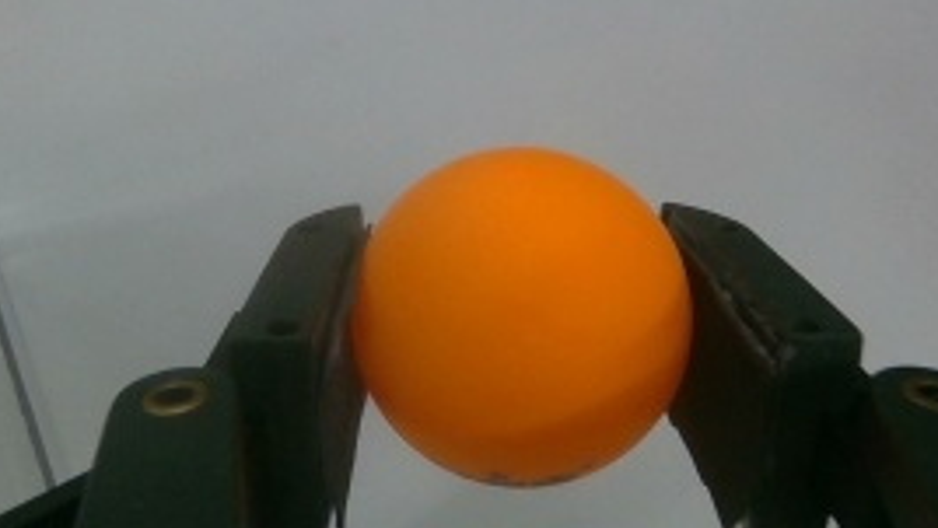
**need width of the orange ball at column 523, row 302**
about 3.4 cm

